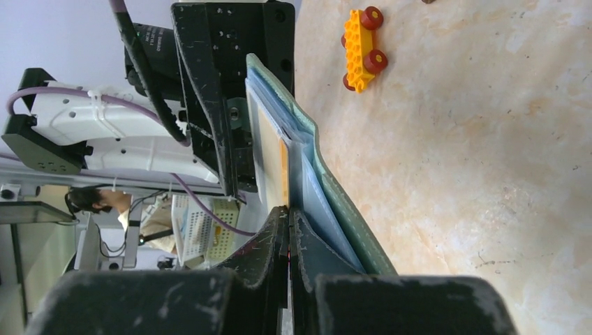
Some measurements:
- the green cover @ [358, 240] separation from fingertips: 0.053 metres.
